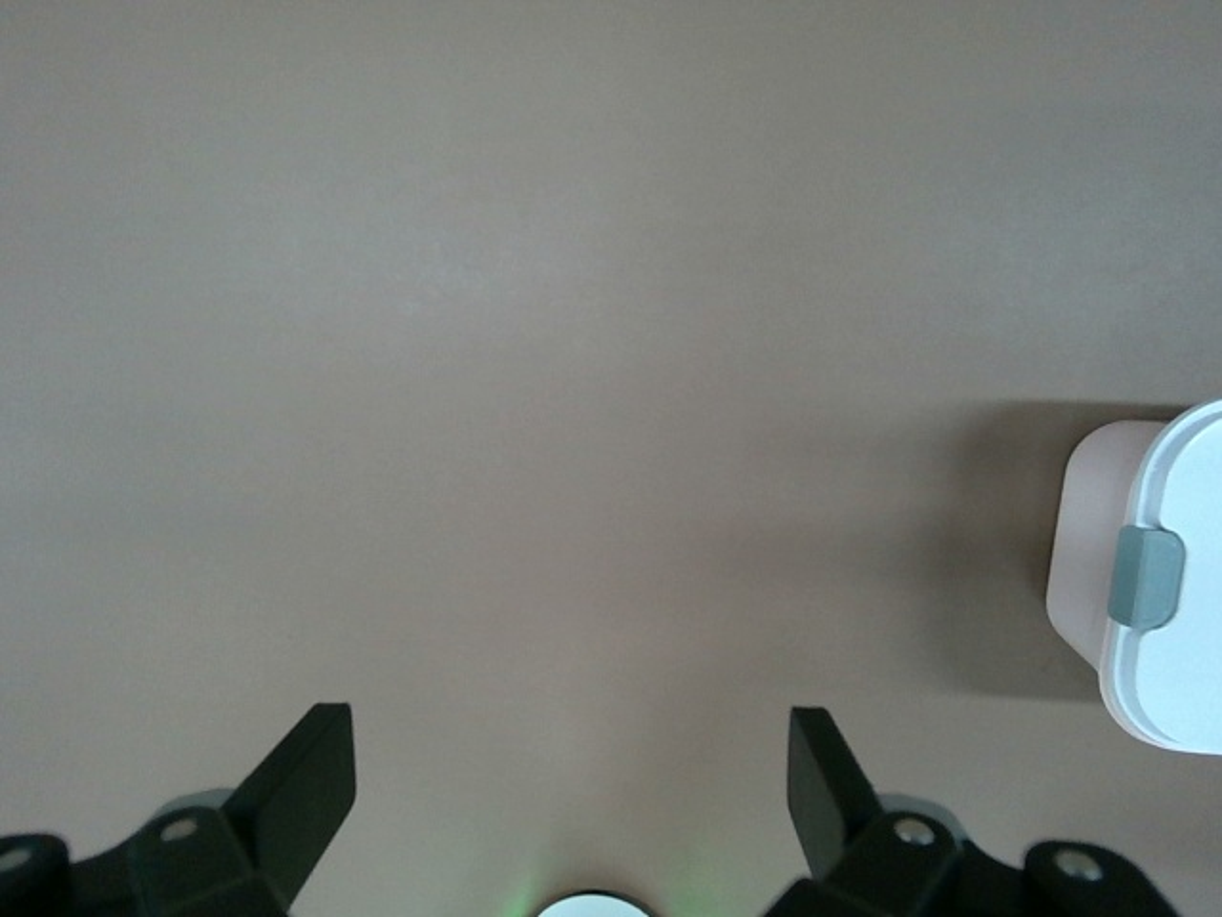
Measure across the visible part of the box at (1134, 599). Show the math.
Physical size ≈ 21.6 cm
Edges: (1134, 423), (1134, 734)
Apparent size = 734 − 423 = 311 px
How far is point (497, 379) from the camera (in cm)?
62.9
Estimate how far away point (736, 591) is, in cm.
65.0
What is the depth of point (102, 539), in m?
0.678
